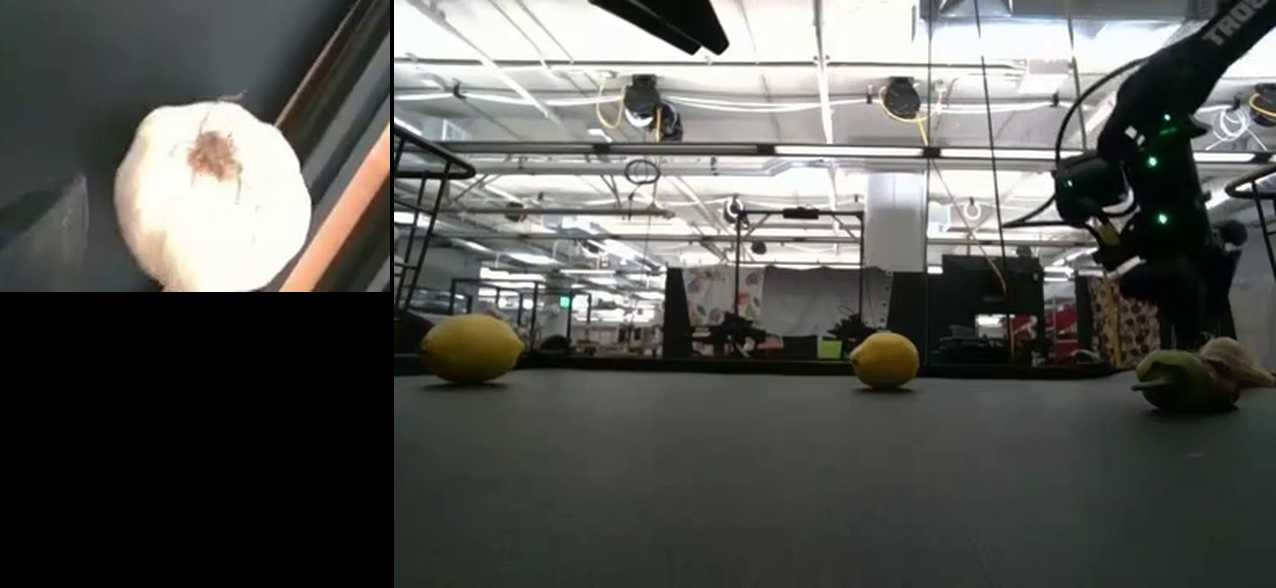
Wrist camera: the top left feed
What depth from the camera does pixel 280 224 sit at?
0.126 m

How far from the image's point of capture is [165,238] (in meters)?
0.128

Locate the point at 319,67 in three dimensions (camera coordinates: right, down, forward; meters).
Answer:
(0.037, -0.024, 0.167)

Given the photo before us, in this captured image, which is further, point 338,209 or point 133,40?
point 338,209

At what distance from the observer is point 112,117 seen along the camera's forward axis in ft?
0.496

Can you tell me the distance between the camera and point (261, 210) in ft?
0.410

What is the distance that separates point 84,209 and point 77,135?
48 mm

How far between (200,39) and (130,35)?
0.020 metres

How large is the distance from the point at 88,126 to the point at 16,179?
23 millimetres

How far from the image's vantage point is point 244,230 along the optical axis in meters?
0.126

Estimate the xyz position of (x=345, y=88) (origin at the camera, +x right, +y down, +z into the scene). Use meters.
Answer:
(0.043, -0.017, 0.161)

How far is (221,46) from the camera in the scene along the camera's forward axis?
0.155 metres

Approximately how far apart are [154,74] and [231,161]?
4.0 centimetres

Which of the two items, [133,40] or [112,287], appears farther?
[112,287]

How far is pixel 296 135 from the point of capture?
0.545ft

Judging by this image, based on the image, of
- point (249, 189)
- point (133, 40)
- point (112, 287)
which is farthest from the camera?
point (112, 287)

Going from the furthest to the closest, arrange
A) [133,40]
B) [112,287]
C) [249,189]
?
[112,287] → [133,40] → [249,189]

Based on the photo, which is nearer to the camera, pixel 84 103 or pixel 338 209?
pixel 84 103

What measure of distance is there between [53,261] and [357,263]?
0.131 meters

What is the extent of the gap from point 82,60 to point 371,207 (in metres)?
0.110

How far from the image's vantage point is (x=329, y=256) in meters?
0.192

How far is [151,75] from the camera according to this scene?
0.495 feet

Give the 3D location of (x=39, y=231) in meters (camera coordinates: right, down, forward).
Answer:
(-0.022, 0.012, 0.083)
